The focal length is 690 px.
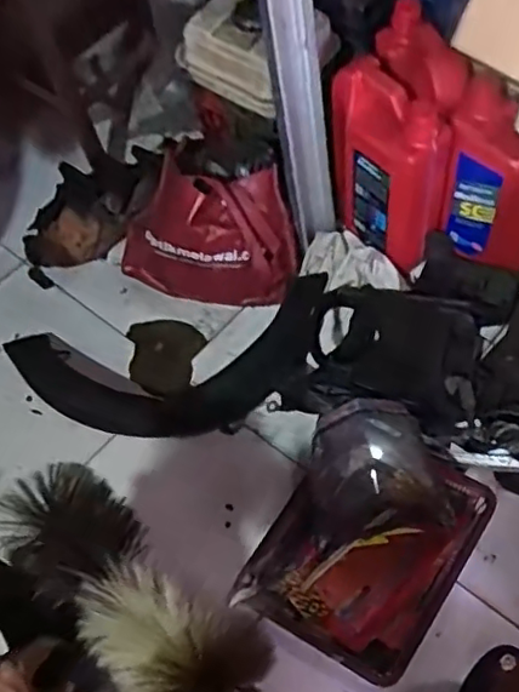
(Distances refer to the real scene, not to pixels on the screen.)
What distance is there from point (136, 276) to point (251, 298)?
0.223 metres

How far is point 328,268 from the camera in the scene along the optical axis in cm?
135.9

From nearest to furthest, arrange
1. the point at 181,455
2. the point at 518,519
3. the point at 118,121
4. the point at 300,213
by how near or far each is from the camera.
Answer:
1. the point at 518,519
2. the point at 181,455
3. the point at 300,213
4. the point at 118,121

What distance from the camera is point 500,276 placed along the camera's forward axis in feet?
4.449

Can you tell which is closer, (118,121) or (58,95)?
(58,95)

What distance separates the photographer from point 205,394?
4.007 ft

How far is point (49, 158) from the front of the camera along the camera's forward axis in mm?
1637

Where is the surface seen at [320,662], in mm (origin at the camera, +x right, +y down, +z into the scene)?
(88, 472, 968)

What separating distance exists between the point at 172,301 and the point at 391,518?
0.613 meters

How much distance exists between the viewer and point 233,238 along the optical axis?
1.240 m

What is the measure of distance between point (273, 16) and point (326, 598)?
2.786 feet

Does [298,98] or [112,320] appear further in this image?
[112,320]

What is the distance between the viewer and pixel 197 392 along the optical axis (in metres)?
1.221

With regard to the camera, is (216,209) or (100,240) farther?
(100,240)

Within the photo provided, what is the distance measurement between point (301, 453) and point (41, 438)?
478 mm

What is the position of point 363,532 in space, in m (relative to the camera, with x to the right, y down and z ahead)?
(0.157, 0.283, 1.014)

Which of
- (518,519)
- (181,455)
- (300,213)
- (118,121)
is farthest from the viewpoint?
(118,121)

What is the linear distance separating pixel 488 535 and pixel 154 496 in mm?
561

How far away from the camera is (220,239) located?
123.9 centimetres

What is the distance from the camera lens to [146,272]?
1383 millimetres

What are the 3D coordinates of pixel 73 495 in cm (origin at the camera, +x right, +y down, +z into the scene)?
(-19.9, 16.4, 76.2)

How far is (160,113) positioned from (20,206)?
35.4 centimetres

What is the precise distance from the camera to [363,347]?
1191 millimetres
